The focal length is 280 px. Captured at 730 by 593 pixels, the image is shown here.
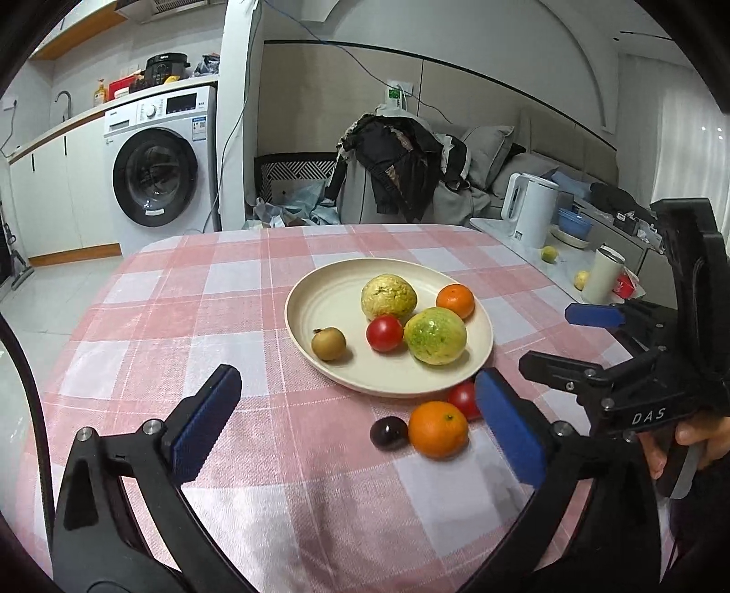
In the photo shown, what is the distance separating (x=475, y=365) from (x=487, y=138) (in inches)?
63.10

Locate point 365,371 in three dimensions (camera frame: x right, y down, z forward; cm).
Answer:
(0.6, 7.0, 22.5)

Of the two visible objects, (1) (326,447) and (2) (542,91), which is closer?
(1) (326,447)

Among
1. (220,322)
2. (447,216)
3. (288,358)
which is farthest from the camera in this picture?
(447,216)

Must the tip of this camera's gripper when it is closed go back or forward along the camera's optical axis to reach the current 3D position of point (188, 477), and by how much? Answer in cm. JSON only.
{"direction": "back", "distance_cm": 7.4}

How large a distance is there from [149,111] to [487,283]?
1515mm

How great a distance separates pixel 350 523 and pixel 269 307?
228mm

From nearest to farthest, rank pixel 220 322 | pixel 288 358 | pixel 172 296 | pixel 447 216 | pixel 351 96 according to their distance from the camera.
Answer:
1. pixel 288 358
2. pixel 220 322
3. pixel 172 296
4. pixel 447 216
5. pixel 351 96

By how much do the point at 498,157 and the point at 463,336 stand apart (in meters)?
1.584

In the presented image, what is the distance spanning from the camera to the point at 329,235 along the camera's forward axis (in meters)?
0.471

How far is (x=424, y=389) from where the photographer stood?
0.611ft

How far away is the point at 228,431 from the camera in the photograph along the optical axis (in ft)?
0.548

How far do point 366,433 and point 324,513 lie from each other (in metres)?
0.068

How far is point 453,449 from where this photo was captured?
152 millimetres

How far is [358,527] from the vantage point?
12.0 cm

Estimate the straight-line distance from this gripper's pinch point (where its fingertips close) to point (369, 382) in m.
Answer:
0.094

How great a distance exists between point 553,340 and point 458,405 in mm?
183

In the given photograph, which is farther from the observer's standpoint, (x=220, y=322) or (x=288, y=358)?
(x=220, y=322)

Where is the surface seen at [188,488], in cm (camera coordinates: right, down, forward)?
(-11.0, 13.1, 12.1)

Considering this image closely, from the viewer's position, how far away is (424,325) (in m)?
0.219

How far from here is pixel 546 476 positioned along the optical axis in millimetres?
46

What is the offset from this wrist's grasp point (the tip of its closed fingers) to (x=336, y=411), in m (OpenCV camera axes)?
(-0.016, 0.059, 0.065)

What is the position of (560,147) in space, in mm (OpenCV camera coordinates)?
(1870, -1285, 1862)

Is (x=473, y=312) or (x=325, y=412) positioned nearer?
(x=325, y=412)

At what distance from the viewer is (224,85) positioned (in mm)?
933

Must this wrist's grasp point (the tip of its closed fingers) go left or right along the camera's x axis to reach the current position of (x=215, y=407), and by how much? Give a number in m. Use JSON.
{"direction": "left", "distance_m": 0.050}

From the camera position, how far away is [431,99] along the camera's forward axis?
1640mm
